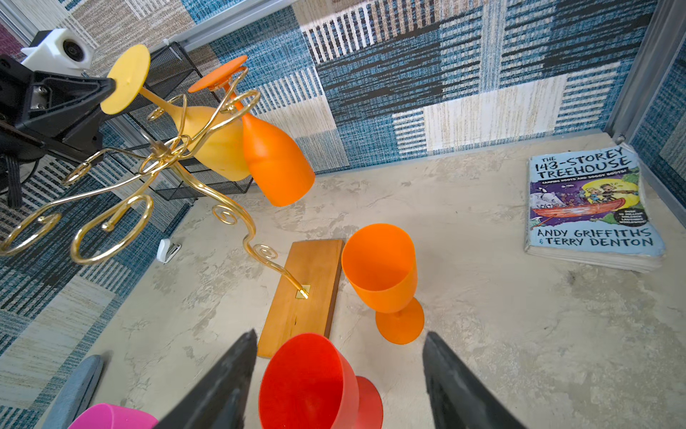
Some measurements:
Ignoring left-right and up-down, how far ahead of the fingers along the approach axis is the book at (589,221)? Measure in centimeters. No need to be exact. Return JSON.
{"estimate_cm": 24}
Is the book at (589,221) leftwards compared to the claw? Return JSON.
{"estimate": false}
